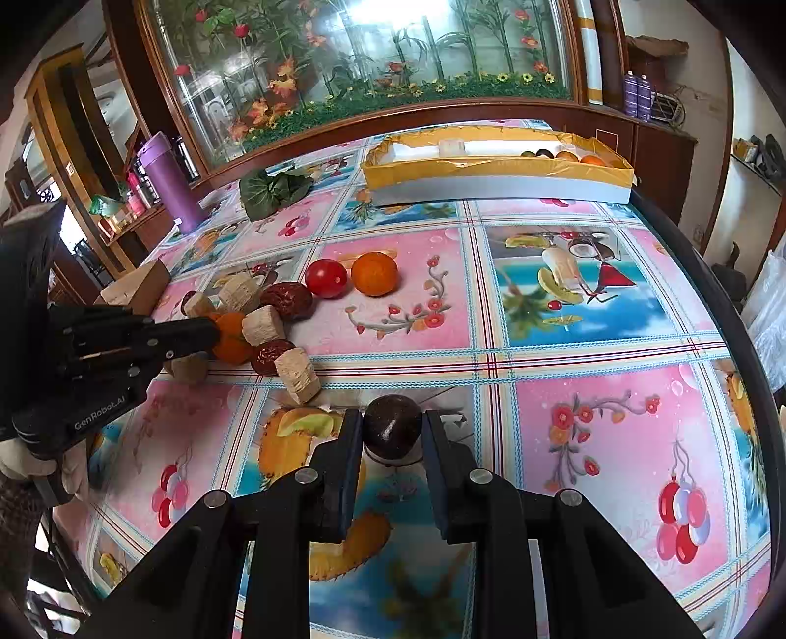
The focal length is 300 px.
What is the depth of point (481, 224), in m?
0.24
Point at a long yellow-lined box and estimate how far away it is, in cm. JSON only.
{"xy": [407, 167], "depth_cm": 25.0}
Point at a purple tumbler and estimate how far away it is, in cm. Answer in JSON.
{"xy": [189, 218], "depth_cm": 46.4}
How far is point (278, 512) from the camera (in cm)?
6.1
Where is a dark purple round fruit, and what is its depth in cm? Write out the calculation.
Position in the image: (394, 418)
Opposite edges: (392, 394), (392, 459)
Apparent size = 459 − 394 = 65 px
True size ≈ 2.6 cm
Depth = focal length × true size ÷ apparent size = 300 × 2.6 ÷ 65 = 12.0 cm
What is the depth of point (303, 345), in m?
0.20
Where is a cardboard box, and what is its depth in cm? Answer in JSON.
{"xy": [140, 289], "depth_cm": 28.1}
